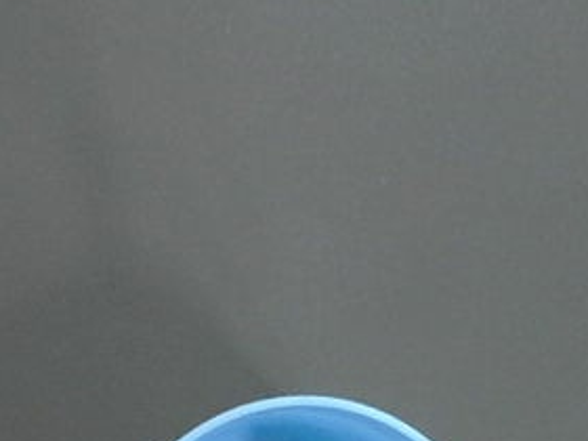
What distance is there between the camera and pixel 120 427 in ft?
0.82

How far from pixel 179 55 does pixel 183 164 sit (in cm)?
3.0

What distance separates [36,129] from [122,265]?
0.04m

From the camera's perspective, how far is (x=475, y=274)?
0.27 m

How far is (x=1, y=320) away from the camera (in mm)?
251

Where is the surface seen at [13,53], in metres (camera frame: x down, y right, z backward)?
(-0.044, -0.074, -0.261)

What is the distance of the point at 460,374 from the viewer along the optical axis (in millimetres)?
267

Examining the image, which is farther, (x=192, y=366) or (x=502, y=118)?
(x=502, y=118)

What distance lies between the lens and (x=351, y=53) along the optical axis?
0.28m

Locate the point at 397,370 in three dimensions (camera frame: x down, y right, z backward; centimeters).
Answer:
(4.1, 2.8, -26.4)

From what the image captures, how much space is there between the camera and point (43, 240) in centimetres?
25.5

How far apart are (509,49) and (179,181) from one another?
0.10 m

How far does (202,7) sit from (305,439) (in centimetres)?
12.0

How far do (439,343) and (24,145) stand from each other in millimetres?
123

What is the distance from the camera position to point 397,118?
0.28m

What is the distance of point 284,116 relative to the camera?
0.885 feet

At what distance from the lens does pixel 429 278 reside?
0.27m

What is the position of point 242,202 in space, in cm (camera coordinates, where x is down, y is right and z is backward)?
(-0.5, -1.4, -26.5)

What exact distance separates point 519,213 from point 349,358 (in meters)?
0.06
